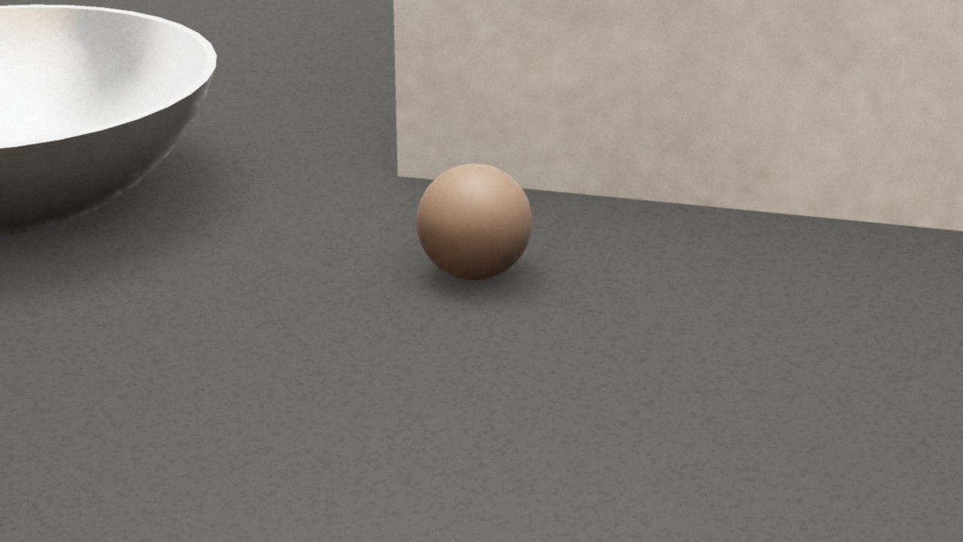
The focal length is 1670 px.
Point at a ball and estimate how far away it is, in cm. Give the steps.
Location: (474, 221)
Opposite edges: (474, 164), (474, 279)
Apparent span = 279 - 164 = 115 px
Physical span: about 3.6 cm
Depth = focal length * physical span / apparent span = 1670 * 3.6 / 115 = 52.3 cm
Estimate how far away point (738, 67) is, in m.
0.563
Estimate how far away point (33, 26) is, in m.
0.645
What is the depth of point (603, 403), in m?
0.461
